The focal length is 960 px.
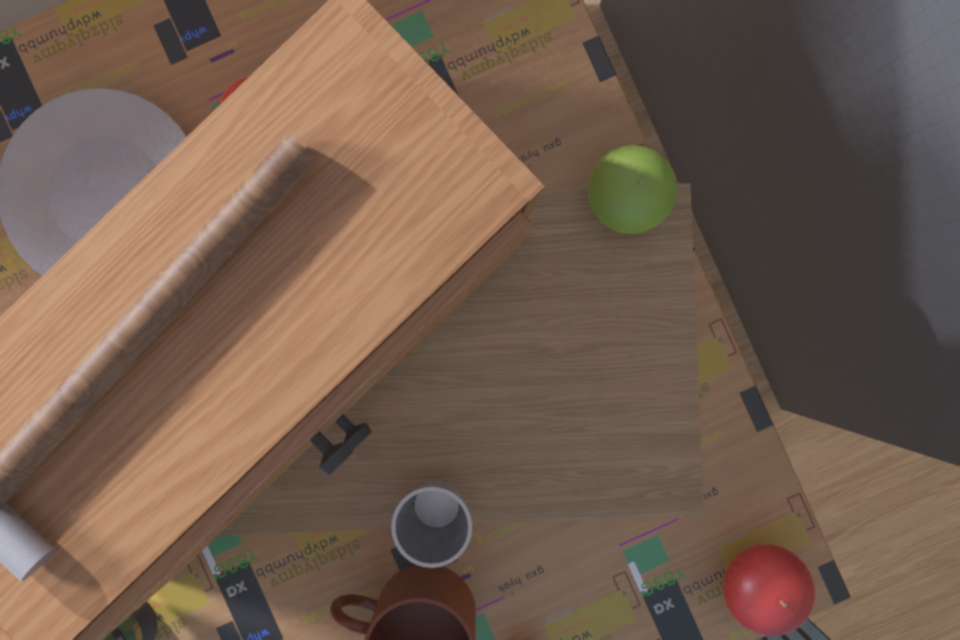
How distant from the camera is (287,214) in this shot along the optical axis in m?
0.625

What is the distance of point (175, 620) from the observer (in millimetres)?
881

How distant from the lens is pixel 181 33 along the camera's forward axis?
877 millimetres

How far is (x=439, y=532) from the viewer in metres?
0.860

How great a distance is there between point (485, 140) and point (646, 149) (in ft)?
0.803

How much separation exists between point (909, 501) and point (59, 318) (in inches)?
62.83

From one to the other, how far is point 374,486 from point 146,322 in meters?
0.335

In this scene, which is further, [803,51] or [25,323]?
[803,51]

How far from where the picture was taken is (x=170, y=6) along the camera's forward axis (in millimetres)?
877

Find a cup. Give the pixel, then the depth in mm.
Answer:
(432, 524), 875 mm

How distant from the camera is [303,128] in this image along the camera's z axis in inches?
24.60

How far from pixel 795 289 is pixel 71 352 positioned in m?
1.056

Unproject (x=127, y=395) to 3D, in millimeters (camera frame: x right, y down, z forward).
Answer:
(-229, 49, 626)

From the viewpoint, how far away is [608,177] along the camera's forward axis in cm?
81.4

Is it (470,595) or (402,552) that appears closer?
(402,552)

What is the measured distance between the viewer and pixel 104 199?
0.873m

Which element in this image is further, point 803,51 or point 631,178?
point 803,51

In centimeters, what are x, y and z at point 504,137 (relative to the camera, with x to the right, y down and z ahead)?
(2.2, -16.6, 87.8)
